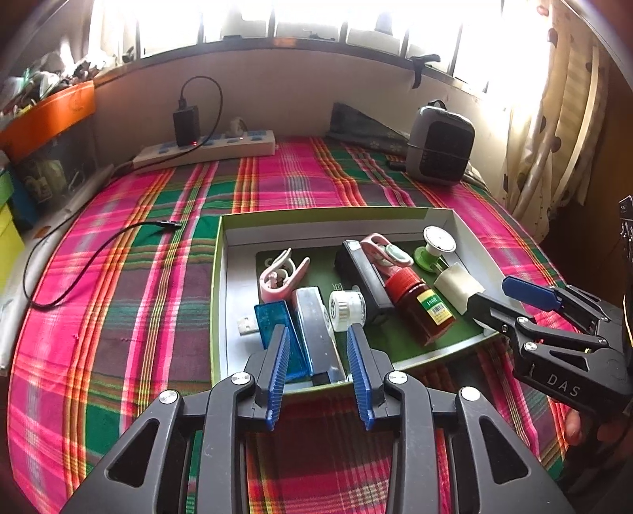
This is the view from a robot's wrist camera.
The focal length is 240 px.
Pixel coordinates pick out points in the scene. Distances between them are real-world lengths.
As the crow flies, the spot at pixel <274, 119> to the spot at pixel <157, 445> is 52 centimeters.
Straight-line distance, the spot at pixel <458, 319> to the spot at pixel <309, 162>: 31 centimeters.
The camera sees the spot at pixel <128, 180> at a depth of 30 centimeters.
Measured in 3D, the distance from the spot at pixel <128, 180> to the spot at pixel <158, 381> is 36 centimeters.
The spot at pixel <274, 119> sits 42 centimeters from the camera.
